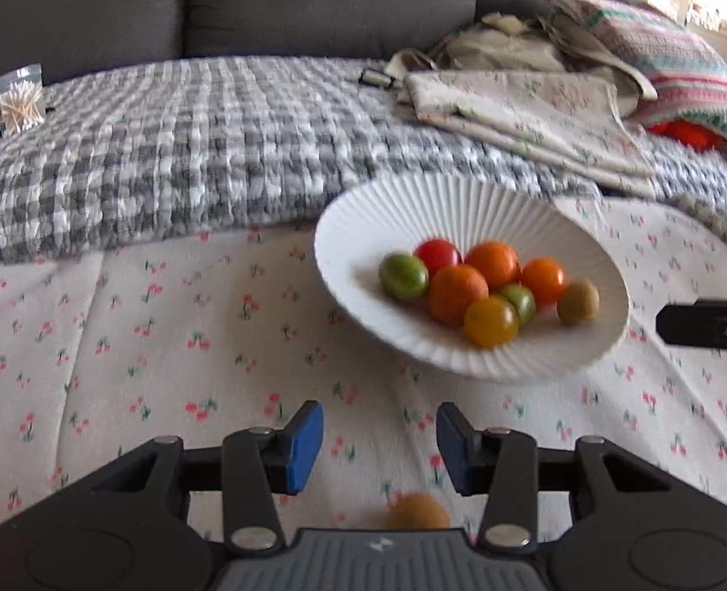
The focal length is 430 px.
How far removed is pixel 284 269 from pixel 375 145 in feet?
0.507

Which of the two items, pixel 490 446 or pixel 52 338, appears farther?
pixel 52 338

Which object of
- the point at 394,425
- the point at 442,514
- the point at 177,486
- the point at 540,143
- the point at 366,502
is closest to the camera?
the point at 177,486

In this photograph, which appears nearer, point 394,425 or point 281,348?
point 394,425

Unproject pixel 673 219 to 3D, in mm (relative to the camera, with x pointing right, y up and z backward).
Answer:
(350, 90, -391)

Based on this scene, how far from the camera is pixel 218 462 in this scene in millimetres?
90

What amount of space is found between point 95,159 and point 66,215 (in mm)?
56

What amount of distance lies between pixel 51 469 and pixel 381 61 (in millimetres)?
790

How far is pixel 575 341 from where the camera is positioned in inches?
9.16

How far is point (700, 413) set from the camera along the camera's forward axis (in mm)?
223

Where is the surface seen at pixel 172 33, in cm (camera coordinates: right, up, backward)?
(-36.9, 50.4, -65.6)

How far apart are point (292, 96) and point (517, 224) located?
0.281 metres

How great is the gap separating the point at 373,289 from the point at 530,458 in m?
0.184

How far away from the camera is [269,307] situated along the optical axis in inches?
10.81

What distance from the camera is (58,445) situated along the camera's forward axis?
0.182m

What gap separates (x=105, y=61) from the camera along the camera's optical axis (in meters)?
0.611

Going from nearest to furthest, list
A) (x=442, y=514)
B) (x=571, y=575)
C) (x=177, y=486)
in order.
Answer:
(x=571, y=575)
(x=177, y=486)
(x=442, y=514)

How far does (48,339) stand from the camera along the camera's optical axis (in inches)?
9.28

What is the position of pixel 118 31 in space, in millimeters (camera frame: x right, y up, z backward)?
(-462, 497, -599)

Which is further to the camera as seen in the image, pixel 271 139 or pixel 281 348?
pixel 271 139

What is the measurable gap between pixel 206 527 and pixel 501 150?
413 mm

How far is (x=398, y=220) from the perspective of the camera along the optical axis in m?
0.323

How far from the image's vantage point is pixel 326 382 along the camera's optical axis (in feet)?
0.762
